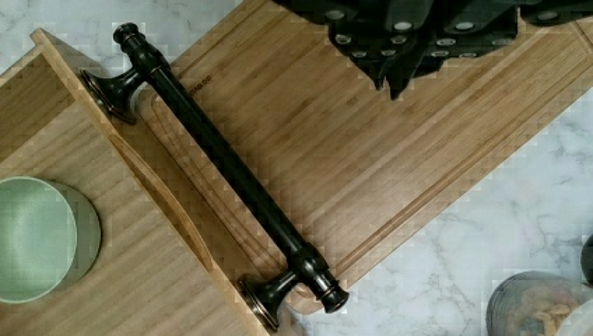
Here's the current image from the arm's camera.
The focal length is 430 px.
Question: Depth to the dark bar handle at (231, 174), please. Use cm.
Answer: 37 cm

Question: What distance is there between the spot at pixel (326, 125) and the dark bar handle at (231, 174) in cm?
Answer: 12 cm

Question: Camera distance of the spot at pixel (274, 69) in cm?
Answer: 46 cm

Question: Between the spot at pixel (298, 128) and the spot at pixel (263, 94), how far is it in cm?
Answer: 5 cm

Question: For the log: distance between the spot at pixel (93, 312) and the spot at pixel (274, 69) in cm?
Answer: 31 cm

